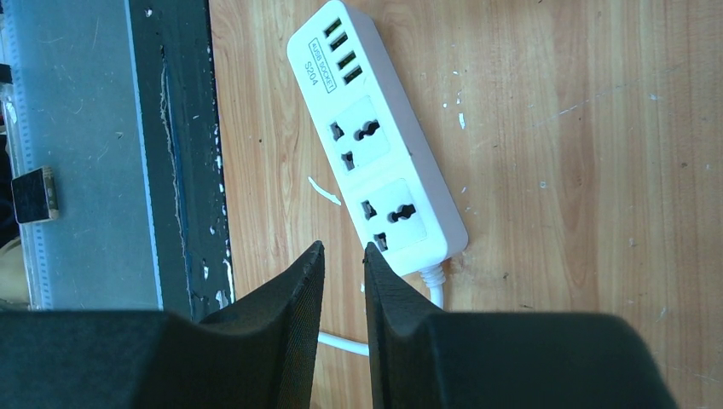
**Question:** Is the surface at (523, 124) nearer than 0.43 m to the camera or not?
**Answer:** Yes

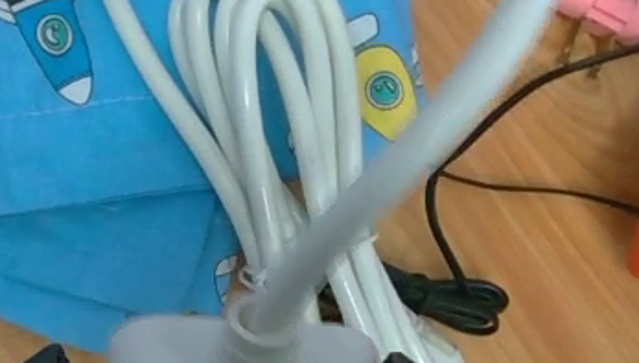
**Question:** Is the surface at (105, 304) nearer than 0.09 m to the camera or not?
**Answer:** No

